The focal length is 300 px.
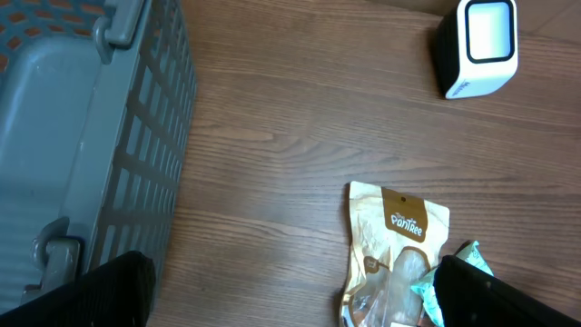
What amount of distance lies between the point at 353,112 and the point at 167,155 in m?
0.27

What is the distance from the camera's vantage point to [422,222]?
15.38 inches

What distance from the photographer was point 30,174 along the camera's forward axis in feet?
1.22

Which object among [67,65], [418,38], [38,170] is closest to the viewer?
[38,170]

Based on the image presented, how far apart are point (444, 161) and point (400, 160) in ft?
0.23

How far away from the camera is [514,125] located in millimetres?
463

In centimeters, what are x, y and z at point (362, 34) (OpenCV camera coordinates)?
(11.3, -20.7, 47.0)

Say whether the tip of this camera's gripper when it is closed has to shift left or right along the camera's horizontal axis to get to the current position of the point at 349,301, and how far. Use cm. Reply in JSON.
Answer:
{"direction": "right", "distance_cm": 7.2}

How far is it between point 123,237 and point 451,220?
412 millimetres

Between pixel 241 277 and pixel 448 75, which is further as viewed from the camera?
pixel 448 75

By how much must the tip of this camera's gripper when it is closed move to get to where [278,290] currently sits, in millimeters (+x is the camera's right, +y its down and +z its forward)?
(-17, 129, 286)

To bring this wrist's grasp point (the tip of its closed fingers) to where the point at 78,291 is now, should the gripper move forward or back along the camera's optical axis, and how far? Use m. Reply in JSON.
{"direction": "back", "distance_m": 0.029}

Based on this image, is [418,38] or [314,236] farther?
[418,38]

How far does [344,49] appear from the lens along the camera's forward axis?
0.46 metres

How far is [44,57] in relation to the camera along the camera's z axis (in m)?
0.40

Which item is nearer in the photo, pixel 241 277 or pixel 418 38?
pixel 241 277

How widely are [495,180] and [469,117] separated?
0.337 feet

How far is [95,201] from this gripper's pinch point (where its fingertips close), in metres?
0.10

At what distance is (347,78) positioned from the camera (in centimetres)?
45.2

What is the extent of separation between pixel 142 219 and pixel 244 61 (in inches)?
11.59

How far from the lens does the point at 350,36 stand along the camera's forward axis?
1.532 feet

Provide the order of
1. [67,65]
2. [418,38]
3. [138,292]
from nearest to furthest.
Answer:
[138,292]
[67,65]
[418,38]

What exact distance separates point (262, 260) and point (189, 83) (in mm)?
241

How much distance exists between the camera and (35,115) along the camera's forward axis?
1.275ft

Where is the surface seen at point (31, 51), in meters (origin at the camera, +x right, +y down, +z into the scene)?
(-0.355, -0.154, 0.397)

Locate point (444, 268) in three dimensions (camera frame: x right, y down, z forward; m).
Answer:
(0.048, 0.032, 0.092)

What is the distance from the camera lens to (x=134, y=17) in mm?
157
